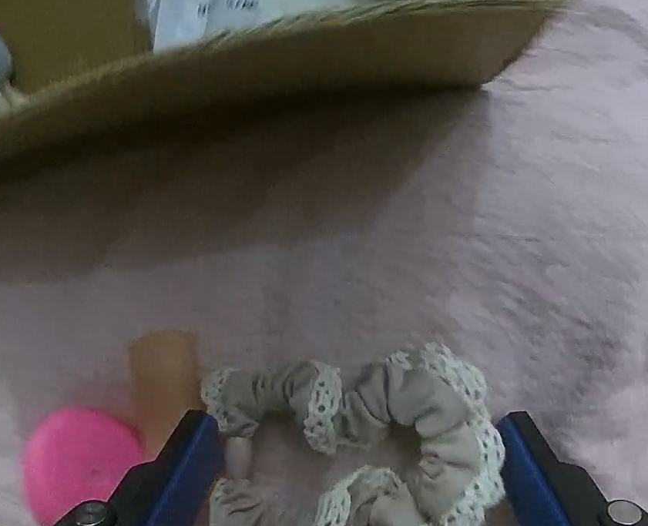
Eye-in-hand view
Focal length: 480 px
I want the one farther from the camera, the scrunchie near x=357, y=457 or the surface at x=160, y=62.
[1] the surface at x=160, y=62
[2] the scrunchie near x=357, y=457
[2] the scrunchie near x=357, y=457
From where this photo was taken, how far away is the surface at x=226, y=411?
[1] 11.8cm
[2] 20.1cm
[1] 11.8cm
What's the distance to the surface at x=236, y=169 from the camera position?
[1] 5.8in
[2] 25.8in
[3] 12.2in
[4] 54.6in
[1] 5.8in
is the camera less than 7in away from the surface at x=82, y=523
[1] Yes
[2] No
[1] Yes
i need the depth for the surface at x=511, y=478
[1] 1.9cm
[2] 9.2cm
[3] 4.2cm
[2] 9.2cm
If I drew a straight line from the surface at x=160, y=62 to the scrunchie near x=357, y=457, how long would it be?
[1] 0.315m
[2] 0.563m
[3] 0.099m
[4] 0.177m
[3] 0.099m
